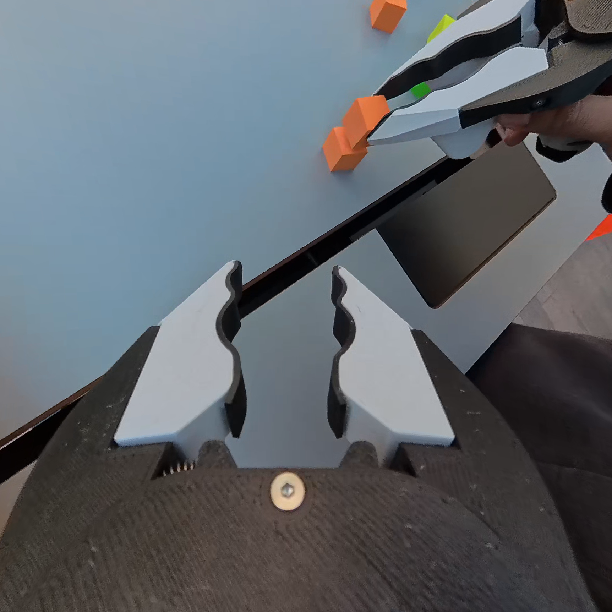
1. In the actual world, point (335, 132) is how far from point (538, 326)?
Just about 66.3 inches.
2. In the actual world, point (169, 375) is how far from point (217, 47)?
Just about 11.6 inches.
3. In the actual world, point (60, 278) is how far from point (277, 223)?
Just about 6.1 inches.
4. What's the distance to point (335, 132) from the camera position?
Roughly 9.2 inches from the viewpoint.
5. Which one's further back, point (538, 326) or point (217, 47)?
Looks like point (538, 326).
